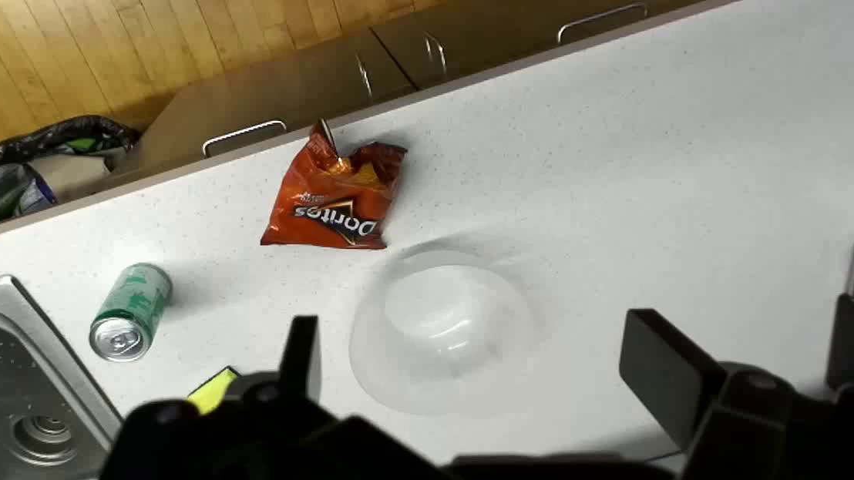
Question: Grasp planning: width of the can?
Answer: Approx. 5.3 cm.

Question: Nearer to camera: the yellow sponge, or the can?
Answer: The can.

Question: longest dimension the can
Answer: Approx. 11.2 cm.

